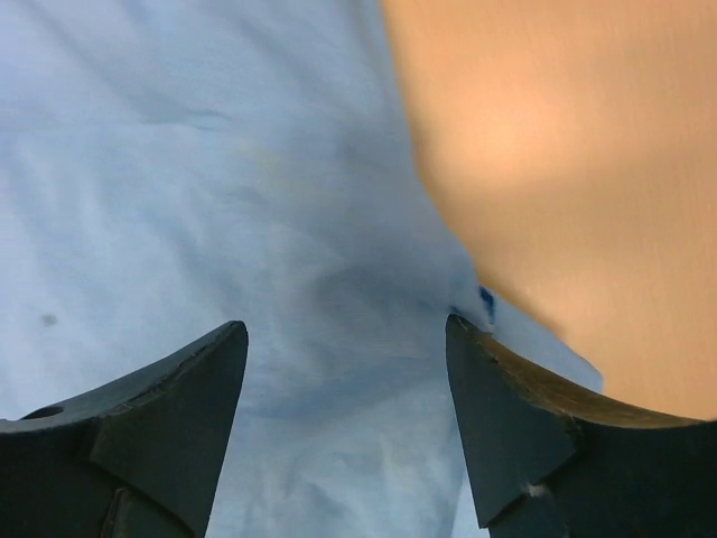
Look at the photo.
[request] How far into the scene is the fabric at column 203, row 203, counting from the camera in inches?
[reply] About 6.8 in from the camera.
